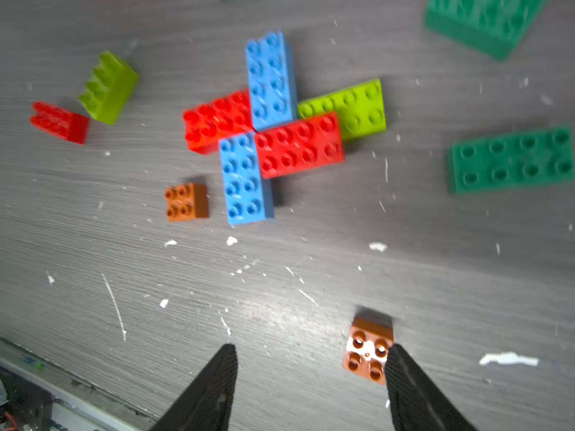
[request] After a quarter turn clockwise of the image, which of the lime green studded brick at pixel (357, 102) or the blue brick at pixel (247, 189) lies closer to the right edge?
[reply] The lime green studded brick.
[request] Pushing the lime green studded brick at pixel (357, 102) away from the blue brick at pixel (247, 189): left or right, camera view?
[reply] Right.
[request] Explaining to a person looking back at the camera: is the small orange-brown square brick at pixel (369, 342) on their right or left relative to the blue brick at pixel (247, 189)?
[reply] Left.
